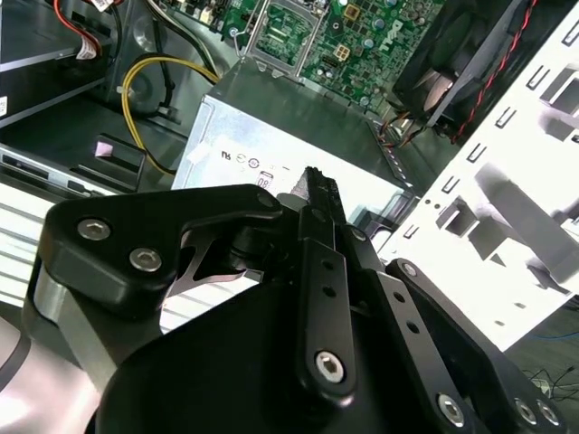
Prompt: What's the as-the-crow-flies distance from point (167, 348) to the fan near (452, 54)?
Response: ~0.222 meters

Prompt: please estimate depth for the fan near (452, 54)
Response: ~0.209 meters

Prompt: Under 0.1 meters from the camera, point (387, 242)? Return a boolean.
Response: false

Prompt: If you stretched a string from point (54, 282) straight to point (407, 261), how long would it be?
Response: ~0.100 meters

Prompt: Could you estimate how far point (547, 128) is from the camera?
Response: ~0.352 meters

